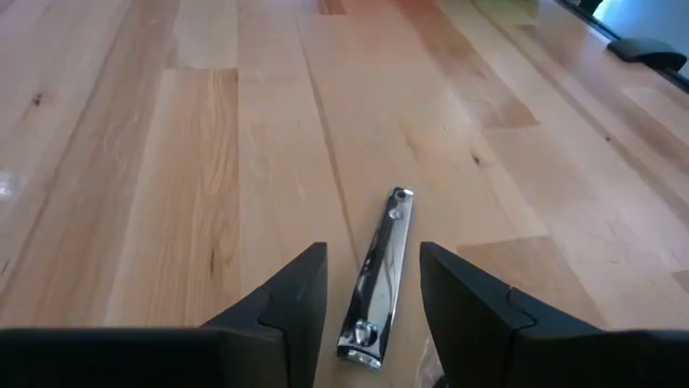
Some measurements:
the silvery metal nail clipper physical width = 0.014 m.
